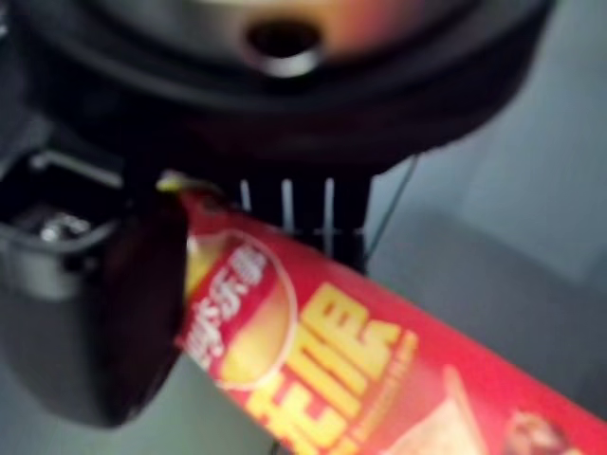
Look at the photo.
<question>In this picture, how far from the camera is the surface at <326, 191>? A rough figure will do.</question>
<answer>Depth: 11 centimeters.</answer>
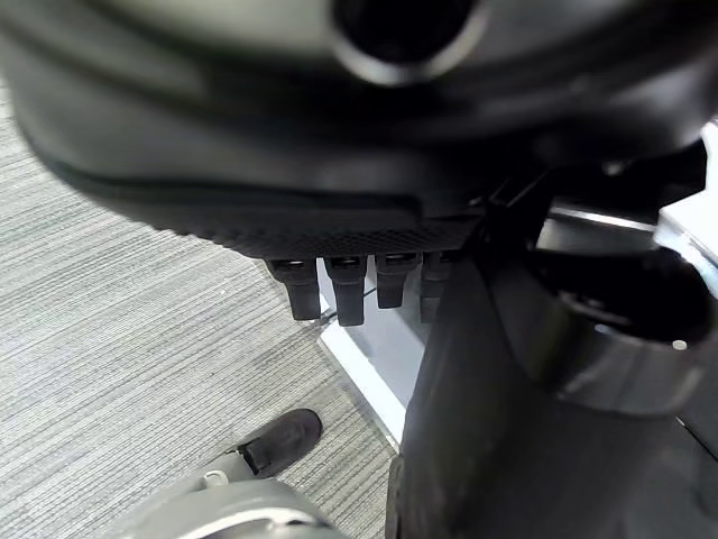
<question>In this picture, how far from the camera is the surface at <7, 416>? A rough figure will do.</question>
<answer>Depth: 42 centimeters.</answer>
